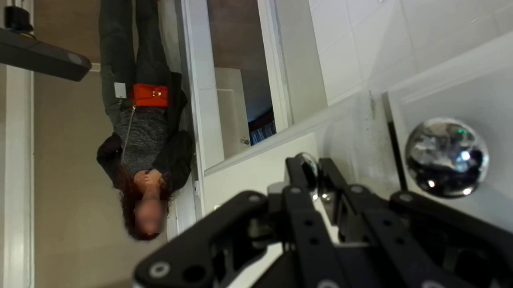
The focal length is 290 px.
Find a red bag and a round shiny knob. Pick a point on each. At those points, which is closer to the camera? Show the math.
Red bag: pixel (150, 95), depth ≈ 163.3 cm
Round shiny knob: pixel (446, 154), depth ≈ 12.1 cm
Compare the depths: 12.1 < 163.3
Closer: round shiny knob
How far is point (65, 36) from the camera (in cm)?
239.8
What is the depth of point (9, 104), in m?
1.632
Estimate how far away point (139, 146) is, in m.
1.624
